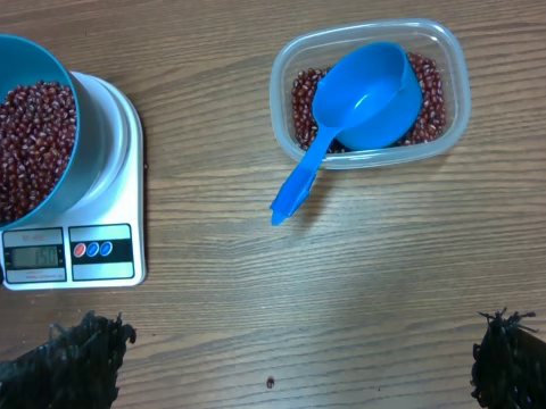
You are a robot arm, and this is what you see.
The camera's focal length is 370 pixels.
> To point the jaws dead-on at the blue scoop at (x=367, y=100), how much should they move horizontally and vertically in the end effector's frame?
right by 5.7cm; up by 1.5cm
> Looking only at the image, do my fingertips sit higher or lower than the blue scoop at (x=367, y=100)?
lower
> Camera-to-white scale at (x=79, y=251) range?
36.9cm
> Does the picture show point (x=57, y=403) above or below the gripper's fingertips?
below
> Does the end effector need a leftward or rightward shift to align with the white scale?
left
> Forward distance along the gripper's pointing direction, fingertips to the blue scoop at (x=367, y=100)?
28.1cm
